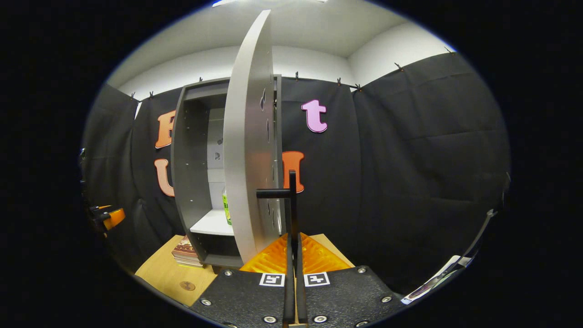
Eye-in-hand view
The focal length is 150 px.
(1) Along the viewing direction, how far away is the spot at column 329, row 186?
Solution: Around 1100 millimeters.
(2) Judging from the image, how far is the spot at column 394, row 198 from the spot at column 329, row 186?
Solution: Around 513 millimeters.
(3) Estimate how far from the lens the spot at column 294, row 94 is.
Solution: Around 1059 millimeters.
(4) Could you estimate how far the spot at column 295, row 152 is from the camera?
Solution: Around 1040 millimeters.
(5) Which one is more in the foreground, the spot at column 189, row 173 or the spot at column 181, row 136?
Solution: The spot at column 181, row 136.
